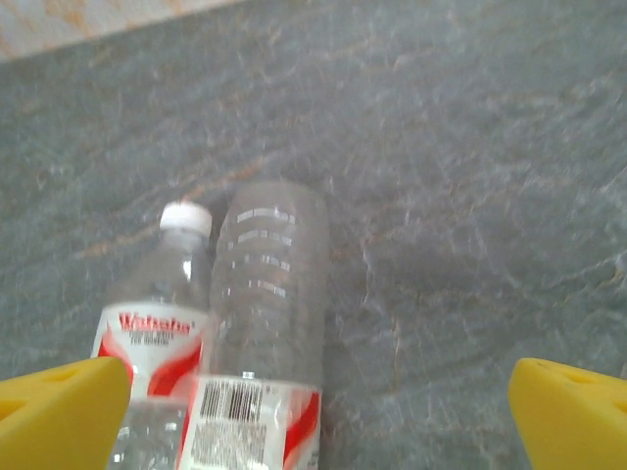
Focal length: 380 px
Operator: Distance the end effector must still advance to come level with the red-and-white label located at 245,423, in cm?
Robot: About 3.6 centimeters
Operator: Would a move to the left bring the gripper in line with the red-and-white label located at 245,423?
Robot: Yes
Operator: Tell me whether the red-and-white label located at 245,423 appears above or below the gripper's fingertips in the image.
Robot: Below
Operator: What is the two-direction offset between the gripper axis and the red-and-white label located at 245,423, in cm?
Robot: Left by 3.0 centimeters / down by 6.5 centimeters
